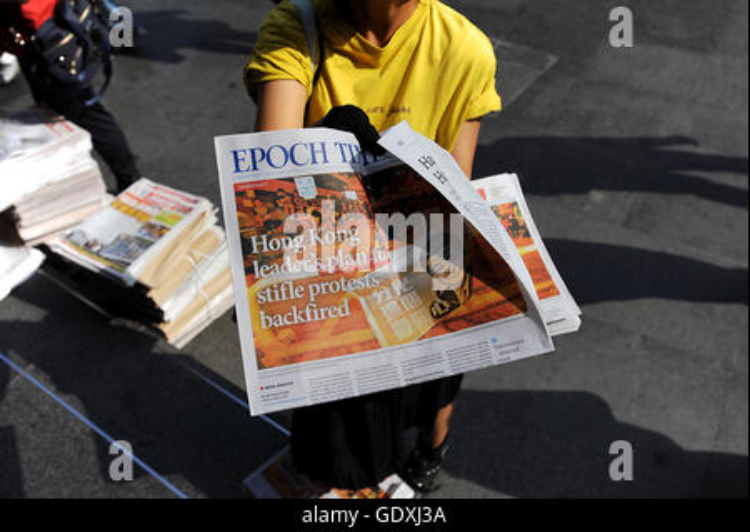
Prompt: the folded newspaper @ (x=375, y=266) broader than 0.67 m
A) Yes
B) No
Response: B)

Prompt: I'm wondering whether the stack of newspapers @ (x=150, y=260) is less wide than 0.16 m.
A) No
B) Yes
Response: A)

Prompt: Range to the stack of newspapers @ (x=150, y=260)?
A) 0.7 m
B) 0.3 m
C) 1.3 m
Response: C)

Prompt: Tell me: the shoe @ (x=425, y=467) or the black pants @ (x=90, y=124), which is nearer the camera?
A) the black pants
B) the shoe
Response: B)

